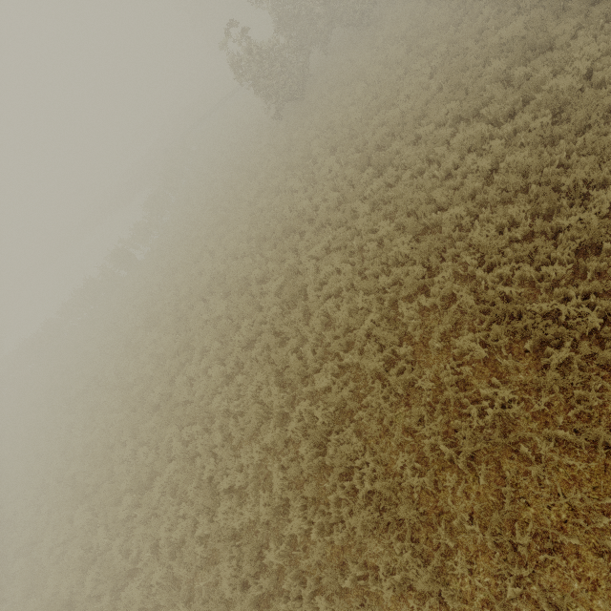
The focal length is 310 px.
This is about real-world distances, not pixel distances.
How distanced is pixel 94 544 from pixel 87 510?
1680 mm

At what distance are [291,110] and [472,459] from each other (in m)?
22.3

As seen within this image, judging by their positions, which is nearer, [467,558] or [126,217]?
[467,558]

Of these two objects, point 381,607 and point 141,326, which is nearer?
point 381,607

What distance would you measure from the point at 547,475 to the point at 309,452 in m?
4.67

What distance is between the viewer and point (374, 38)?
17859 mm

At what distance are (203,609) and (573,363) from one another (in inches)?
370

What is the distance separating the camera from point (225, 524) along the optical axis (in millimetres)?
7961

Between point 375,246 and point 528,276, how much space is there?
4122mm

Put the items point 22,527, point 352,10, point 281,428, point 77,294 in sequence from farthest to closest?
point 77,294
point 352,10
point 22,527
point 281,428

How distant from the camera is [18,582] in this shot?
37.1 feet

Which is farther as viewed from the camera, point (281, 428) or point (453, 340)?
point (281, 428)

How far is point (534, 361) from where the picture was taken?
6059 millimetres

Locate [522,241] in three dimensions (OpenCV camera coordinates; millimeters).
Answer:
(5177, -1536, 7281)

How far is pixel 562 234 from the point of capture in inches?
259

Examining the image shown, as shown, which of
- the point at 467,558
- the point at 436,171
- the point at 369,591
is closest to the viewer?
the point at 467,558

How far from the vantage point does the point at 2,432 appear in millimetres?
22609

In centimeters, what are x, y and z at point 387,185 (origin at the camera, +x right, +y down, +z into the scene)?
(305, -448, 1143)

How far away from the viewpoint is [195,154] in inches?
1198

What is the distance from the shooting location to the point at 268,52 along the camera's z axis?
57.7 feet

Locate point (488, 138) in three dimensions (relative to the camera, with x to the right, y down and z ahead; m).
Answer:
(5.20, -4.74, 8.70)

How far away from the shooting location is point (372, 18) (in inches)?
748

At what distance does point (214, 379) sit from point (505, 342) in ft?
29.3
